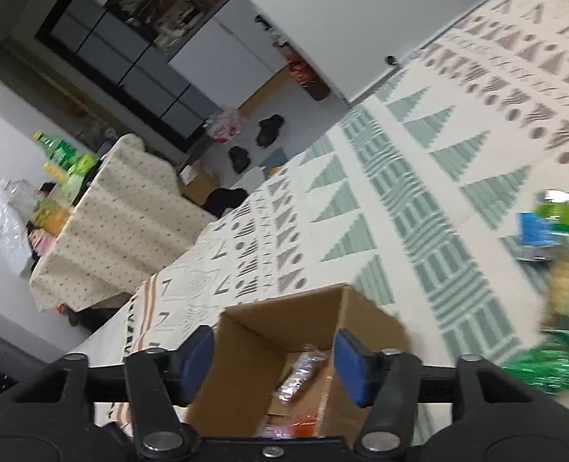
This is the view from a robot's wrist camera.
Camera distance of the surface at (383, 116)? Looks like 53 cm.
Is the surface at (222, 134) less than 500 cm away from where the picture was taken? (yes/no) Yes.
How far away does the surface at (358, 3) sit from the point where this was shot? I'd say 125 cm.
